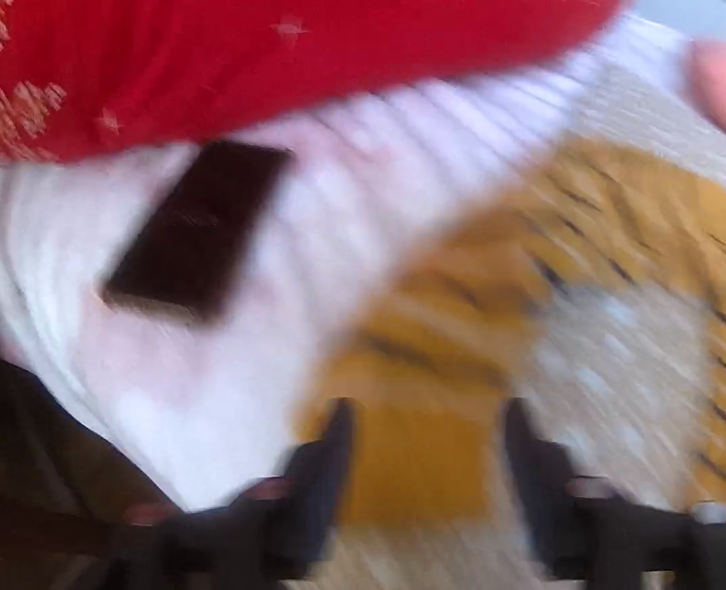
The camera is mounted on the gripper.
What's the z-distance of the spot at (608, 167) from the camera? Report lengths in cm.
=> Depth: 26.9 cm.
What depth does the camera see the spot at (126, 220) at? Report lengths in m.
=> 0.229 m, roughly.
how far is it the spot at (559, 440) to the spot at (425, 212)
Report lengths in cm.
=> The distance is about 15.9 cm.
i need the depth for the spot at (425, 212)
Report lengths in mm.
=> That's 259 mm.
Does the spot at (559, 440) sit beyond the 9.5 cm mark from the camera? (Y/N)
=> Y
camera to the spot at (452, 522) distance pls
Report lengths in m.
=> About 0.150 m.
